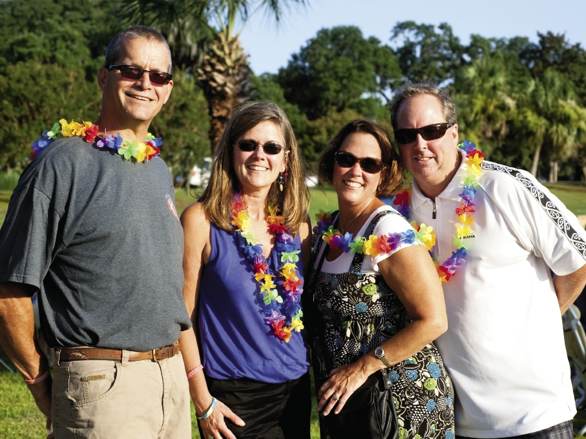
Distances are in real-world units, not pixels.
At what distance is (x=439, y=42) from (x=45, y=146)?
201 feet

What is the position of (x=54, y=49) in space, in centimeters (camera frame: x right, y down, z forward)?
(-1272, -908, 3146)

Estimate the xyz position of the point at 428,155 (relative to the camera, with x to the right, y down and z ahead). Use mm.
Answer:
(648, -308, 2843)

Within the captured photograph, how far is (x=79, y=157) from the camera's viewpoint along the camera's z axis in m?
2.25

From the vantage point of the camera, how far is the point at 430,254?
9.42ft

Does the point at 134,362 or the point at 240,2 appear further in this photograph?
the point at 240,2

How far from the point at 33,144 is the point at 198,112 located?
2080cm

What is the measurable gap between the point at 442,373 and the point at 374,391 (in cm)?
35

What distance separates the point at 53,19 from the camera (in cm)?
3437

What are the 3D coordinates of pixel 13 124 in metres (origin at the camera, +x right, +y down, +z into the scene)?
(-9.80, -3.32, 20.65)

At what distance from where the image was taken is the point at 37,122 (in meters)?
21.0

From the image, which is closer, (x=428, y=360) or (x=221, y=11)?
(x=428, y=360)

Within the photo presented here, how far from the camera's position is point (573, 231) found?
2657mm

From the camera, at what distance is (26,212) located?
2122 mm

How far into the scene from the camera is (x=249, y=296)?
271 cm

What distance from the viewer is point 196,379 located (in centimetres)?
263

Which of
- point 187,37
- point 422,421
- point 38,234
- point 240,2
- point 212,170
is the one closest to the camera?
point 38,234

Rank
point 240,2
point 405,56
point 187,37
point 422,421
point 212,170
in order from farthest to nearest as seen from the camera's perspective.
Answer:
point 405,56
point 187,37
point 240,2
point 212,170
point 422,421

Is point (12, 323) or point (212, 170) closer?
point (12, 323)

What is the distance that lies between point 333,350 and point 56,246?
127cm

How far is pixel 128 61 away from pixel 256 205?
92 cm

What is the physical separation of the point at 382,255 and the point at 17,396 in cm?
471

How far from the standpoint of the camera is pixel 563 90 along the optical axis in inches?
1373
